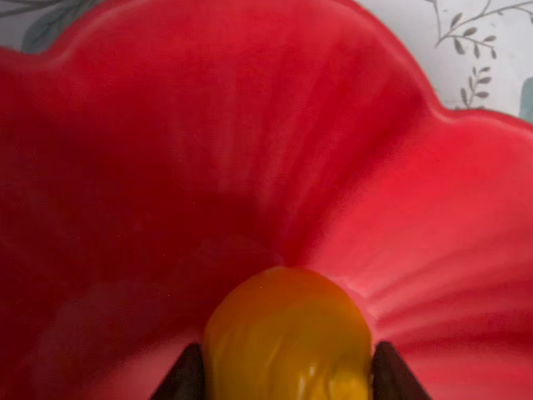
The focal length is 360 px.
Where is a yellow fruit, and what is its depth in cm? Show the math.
Position in the image: (288, 336)
Edge pixels: (206, 373), (370, 372)
Size in the image = √((370 - 206)² + (373 - 372)²) = 164 px
Actual size ≈ 3.8 cm
Depth = focal length · actual size / size in the image = 360 · 3.8 / 164 = 8.3 cm
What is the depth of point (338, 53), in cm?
8.1
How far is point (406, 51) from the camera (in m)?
0.08
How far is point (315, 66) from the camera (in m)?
0.08
